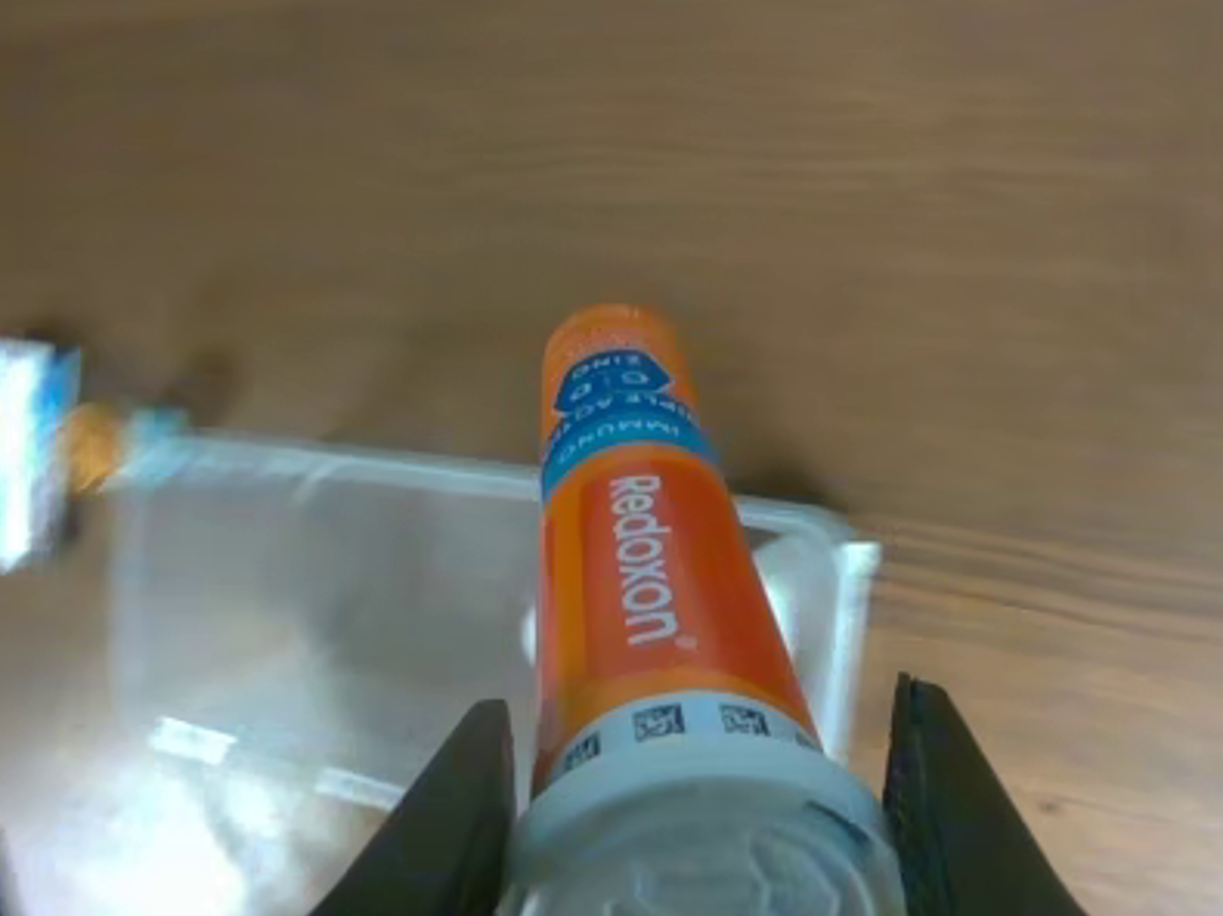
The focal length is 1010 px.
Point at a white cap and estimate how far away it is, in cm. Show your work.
Pixel: (707, 843)
Edge pixels: (515, 841), (887, 841)
Span in pixels = 887 - 515 = 372 px
Physical span ≈ 2.5 cm
Distance from the camera = focal length · physical span / span in pixels = 1010 · 2.5 / 372 = 6.8 cm
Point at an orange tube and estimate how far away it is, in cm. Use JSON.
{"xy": [667, 669], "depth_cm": 8.8}
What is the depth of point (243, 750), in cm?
55.1
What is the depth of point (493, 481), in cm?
49.3
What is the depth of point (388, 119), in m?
0.520
